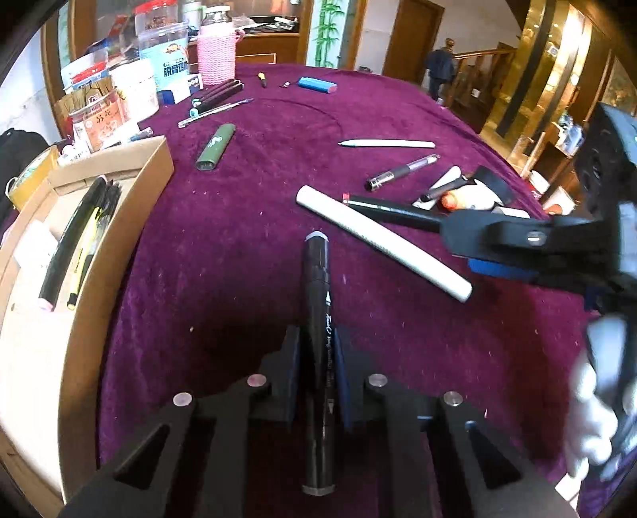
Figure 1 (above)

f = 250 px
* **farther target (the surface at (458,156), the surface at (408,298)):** the surface at (458,156)
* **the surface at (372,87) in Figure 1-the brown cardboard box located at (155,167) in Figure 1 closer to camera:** the brown cardboard box located at (155,167) in Figure 1
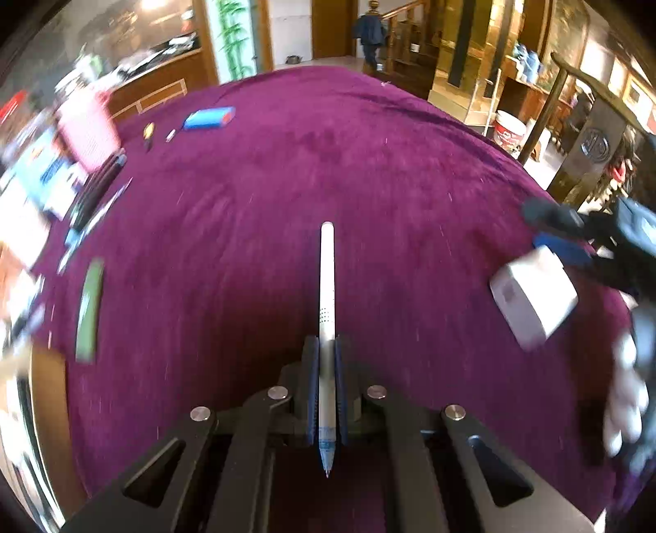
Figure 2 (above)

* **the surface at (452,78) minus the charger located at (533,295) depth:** 120.9 cm
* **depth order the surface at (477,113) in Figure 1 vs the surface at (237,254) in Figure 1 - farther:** the surface at (477,113) in Figure 1
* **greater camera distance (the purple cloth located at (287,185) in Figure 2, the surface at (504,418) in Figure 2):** the purple cloth located at (287,185) in Figure 2
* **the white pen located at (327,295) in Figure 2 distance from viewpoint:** 13.1 cm
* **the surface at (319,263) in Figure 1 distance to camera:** 13.5 cm
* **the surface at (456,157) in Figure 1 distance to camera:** 28.7 cm
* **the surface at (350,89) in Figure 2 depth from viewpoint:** 33.5 cm
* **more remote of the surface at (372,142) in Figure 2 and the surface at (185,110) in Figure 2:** the surface at (185,110) in Figure 2
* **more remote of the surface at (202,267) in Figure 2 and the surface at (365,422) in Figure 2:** the surface at (202,267) in Figure 2
